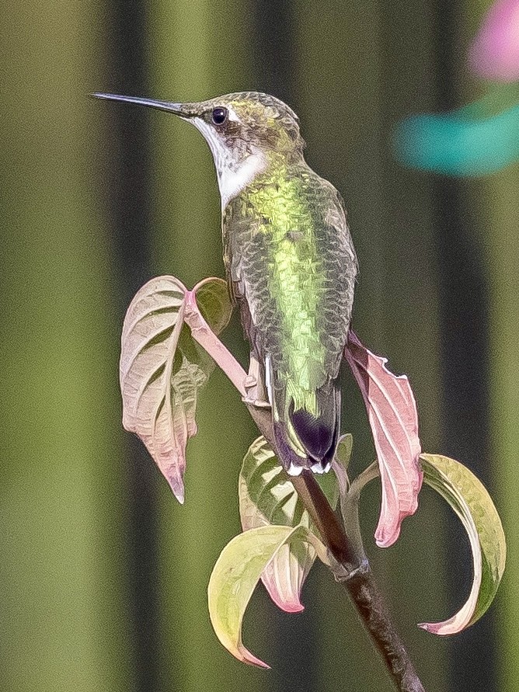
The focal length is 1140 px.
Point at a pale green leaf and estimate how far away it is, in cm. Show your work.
Position in the image: (477, 532)
Endpoints: (458, 462), (480, 616)
Span in the image = sqrt((480 - 458)**2 + (616 - 462)**2) = 156 px
Actual span ~ 2.8 cm
Distance from the camera = focal length * actual span / span in the image = 1140 * 2.8 / 156 = 20.5 cm
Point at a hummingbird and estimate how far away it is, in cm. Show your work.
Position in the image: (282, 266)
Endpoints: (242, 95), (329, 467)
Span in the image = sqrt((329 - 242)**2 + (467 - 95)**2) = 382 px
Actual span ~ 6.8 cm
Distance from the camera = focal length * actual span / span in the image = 1140 * 6.8 / 382 = 20.3 cm
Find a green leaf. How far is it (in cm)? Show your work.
Position in the image: (168, 368)
Endpoints: (174, 276), (177, 499)
Span in the image = sqrt((177 - 174)**2 + (499 - 276)**2) = 223 px
Actual span ~ 4.0 cm
Distance from the camera = focal length * actual span / span in the image = 1140 * 4.0 / 223 = 20.4 cm
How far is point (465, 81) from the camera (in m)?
0.210
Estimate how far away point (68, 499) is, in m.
0.210
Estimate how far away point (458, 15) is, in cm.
21.1
